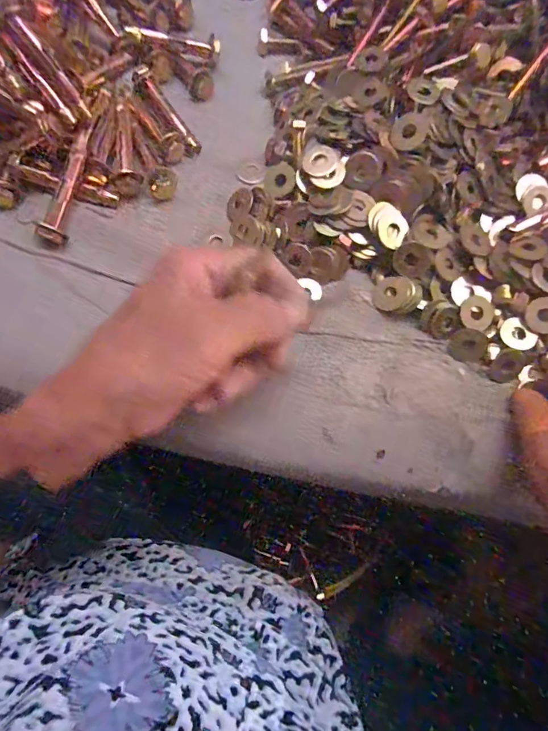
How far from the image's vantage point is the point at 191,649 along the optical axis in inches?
8.98

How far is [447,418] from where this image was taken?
262 mm

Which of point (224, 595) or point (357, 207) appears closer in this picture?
point (357, 207)

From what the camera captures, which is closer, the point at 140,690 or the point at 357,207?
the point at 140,690

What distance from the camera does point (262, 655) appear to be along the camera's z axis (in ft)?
0.892

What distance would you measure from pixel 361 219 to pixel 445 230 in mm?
52

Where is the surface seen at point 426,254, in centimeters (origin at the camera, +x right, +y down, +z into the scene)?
(8.9, -6.4, 25.9)

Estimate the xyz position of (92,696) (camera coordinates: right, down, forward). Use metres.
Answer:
(-0.078, 0.142, 0.192)

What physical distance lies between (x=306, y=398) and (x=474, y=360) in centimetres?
10.4

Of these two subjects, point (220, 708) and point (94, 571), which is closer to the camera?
point (220, 708)

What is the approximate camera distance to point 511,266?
266 millimetres

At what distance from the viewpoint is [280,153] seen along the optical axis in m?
0.281

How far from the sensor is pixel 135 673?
20.7 cm

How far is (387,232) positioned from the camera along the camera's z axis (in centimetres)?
26.0

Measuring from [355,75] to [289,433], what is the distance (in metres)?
0.231

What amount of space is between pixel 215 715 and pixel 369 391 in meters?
0.179

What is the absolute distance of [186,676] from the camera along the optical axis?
8.43 inches

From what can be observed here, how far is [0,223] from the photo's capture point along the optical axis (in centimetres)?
27.2

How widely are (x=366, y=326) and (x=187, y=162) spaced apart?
0.525 ft

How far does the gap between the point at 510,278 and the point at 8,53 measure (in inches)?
12.45

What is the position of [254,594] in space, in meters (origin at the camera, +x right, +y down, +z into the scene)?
(-0.013, 0.156, 0.303)
